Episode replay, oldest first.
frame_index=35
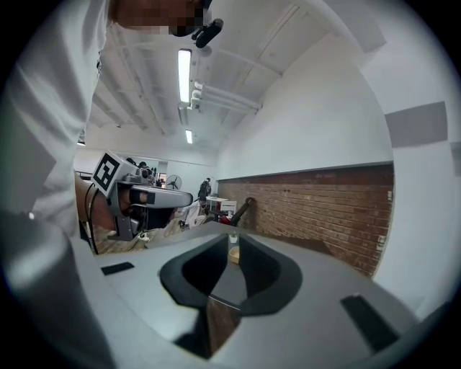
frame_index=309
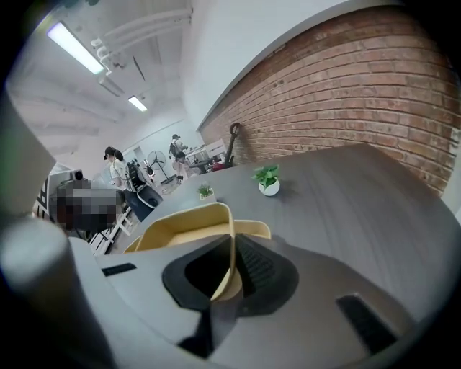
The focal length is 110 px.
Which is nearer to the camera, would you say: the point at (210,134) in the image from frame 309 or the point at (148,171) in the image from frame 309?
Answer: point at (210,134) in the image from frame 309
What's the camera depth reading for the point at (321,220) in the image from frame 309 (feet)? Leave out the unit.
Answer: 0.6
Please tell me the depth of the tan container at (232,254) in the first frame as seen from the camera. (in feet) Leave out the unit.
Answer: 2.0
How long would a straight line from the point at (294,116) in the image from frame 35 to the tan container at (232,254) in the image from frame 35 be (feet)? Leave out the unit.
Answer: 5.1
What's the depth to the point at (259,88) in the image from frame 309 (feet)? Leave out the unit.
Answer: 2.7
